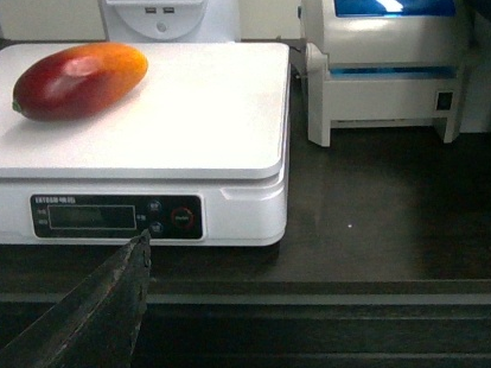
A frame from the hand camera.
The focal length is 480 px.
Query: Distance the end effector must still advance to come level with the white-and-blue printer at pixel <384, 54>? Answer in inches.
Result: about 15.5 in
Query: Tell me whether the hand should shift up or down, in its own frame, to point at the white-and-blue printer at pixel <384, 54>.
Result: down
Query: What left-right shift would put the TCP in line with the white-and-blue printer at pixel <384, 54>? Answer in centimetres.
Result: right: 7.6 cm
